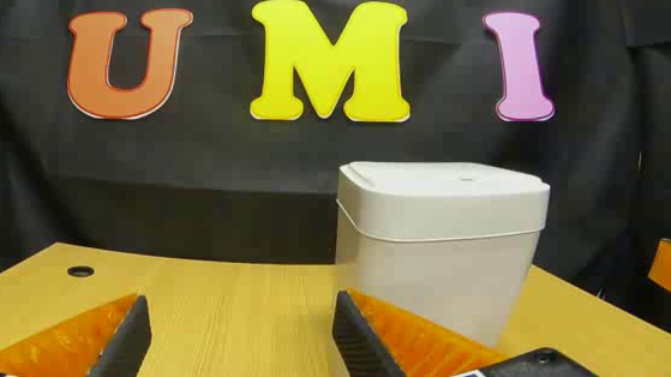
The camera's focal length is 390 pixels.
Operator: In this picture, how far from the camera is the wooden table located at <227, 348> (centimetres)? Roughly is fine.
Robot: 44
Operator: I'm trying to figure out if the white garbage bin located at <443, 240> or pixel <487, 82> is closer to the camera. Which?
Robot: white garbage bin located at <443, 240>
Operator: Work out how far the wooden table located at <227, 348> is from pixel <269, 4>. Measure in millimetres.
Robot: 747
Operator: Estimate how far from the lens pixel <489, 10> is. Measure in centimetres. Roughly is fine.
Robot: 84
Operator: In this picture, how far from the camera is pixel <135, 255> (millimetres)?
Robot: 706
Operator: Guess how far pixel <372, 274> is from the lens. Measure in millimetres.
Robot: 298
